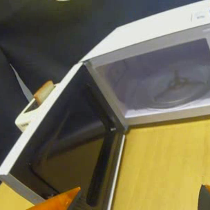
1. I want to know how far point (18, 112) is from the camera. I need it in cm.
Approximately 113.5 cm
2. Does point (10, 57) lie farther from the camera than point (202, 108)?
Yes
3. Which sits further from the lens, point (87, 27) or point (54, 135)?
Point (87, 27)
4. distance from point (54, 135) to point (10, 57), in cm?
Approximately 94.1 cm
5. In this image, is point (177, 121) over 30 cm away from the camera?
Yes
6. Camera-to-point (39, 135) range, in cm?
Approximately 28.6 cm
7. Can you estimate how far point (18, 112) is from point (202, 108), in cm?
Approximately 95.5 cm
